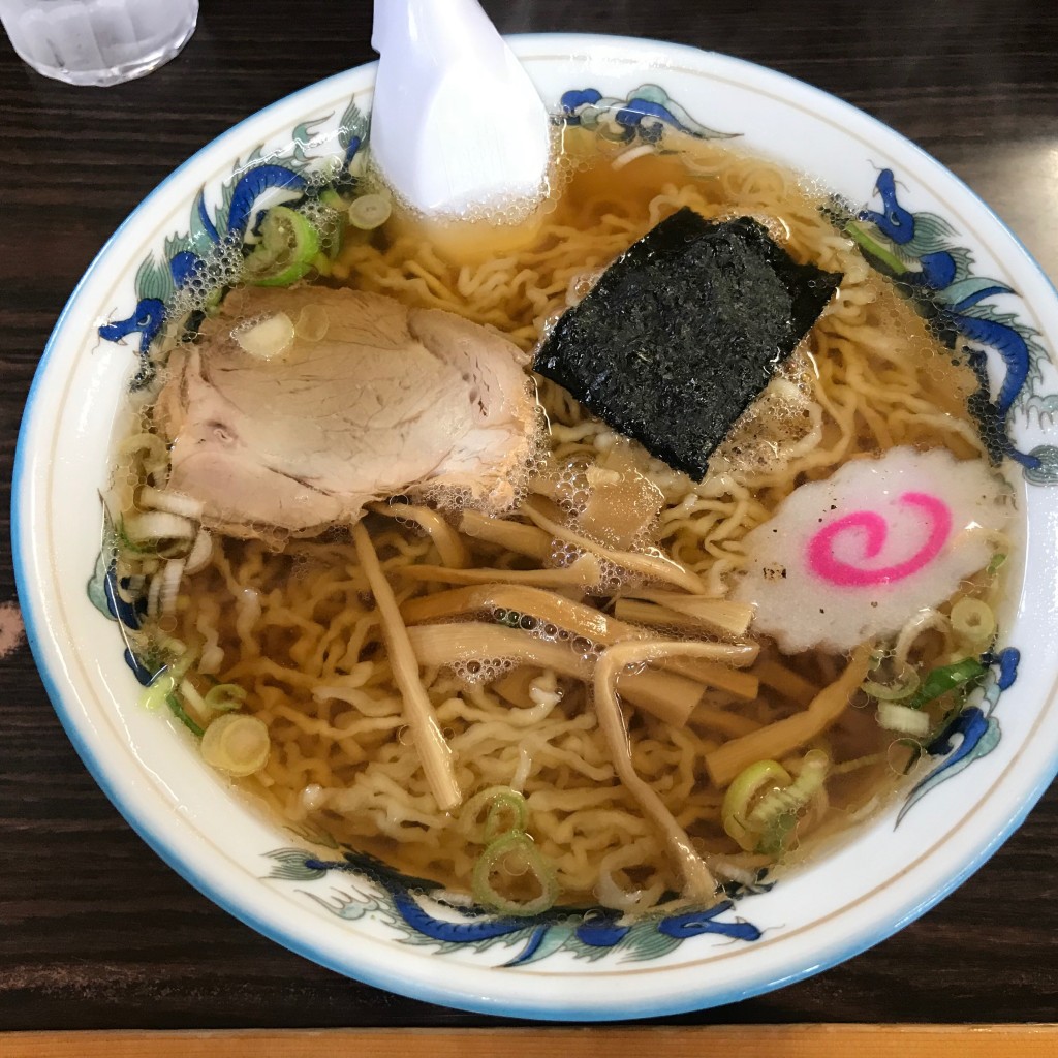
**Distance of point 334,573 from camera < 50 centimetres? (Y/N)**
Y.

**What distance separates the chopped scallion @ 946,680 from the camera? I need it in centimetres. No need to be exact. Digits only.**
22

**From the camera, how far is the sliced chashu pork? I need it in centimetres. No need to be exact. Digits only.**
24

